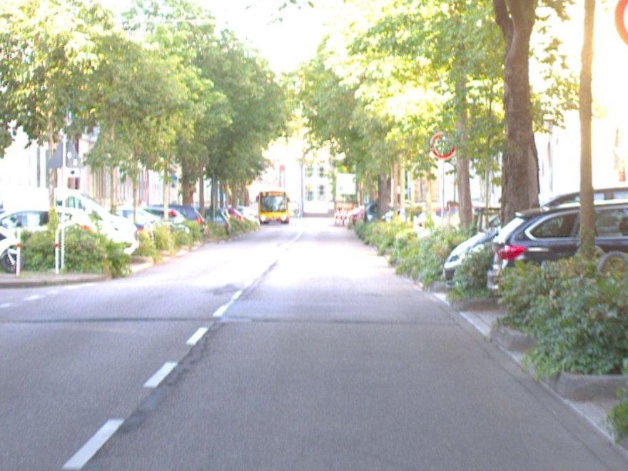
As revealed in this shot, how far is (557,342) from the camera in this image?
21.3 m

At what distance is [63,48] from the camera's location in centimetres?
5361

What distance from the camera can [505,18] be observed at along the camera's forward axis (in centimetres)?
4286

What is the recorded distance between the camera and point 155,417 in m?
17.6

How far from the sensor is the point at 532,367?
23.8 meters

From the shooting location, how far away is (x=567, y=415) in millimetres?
18548
